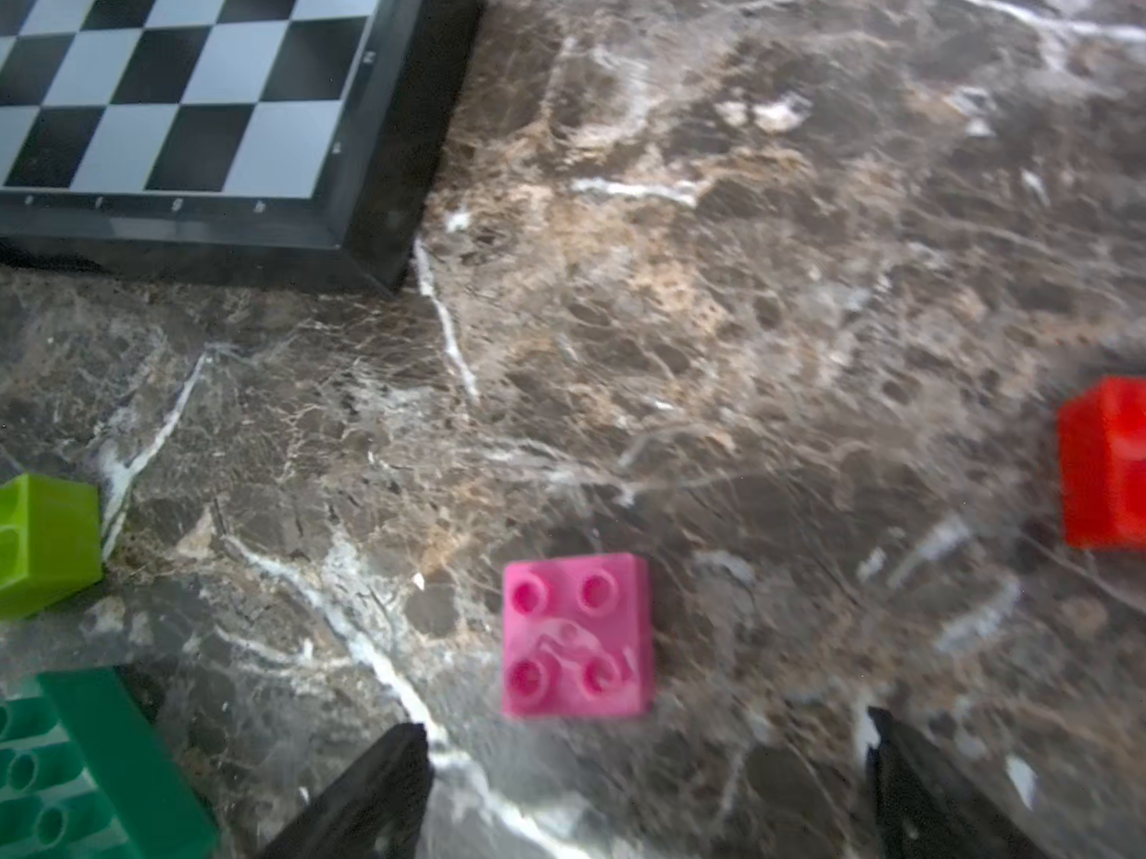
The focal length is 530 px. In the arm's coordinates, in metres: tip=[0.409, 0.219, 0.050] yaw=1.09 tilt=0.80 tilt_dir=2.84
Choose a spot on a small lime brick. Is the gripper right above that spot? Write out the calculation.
Small lime brick: at (28, 551)
Spot straight below the gripper: (674, 715)
Offset right in the image ≈ -0.186 m
Offset up in the image ≈ 0.037 m
Image right, in the arm's axes = (cos(yaw), sin(yaw)) = (cos(1.09), sin(1.09)) = (0.462, 0.887)
Image up, in the arm's axes = (-sin(yaw), cos(yaw)) = (-0.887, 0.462)
Move = offset right × image right + offset up × image up = -0.186 × (0.462, 0.887) + 0.037 × (-0.887, 0.462) = (-0.119, -0.148) m
Goal = tip + move = (0.409, 0.219) + (-0.119, -0.148) = (0.290, 0.071) m
Distance to move = √((-0.119)² + (-0.148)²) = 0.190 m
Lined up (within 0.02 m)? 0.190 ≥ 0.02, so no
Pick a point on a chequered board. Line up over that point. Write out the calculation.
Chequered board: at (91, 75)
Spot straight below the gripper: (674, 715)
Offset right in the image ≈ -0.203 m
Offset up in the image ≈ 0.193 m
Image right, in the arm's axes = (cos(yaw), sin(yaw)) = (cos(1.09), sin(1.09)) = (0.462, 0.887)
Image up, in the arm's axes = (-sin(yaw), cos(yaw)) = (-0.887, 0.462)
Move = offset right × image right + offset up × image up = -0.203 × (0.462, 0.887) + 0.193 × (-0.887, 0.462) = (-0.265, -0.091) m
Goal = tip + move = (0.409, 0.219) + (-0.265, -0.091) = (0.144, 0.128) m
Distance to move = √((-0.265)² + (-0.091)²) = 0.280 m
Lined up before the move (within 0.02 m)? 0.280 ≥ 0.02, so no
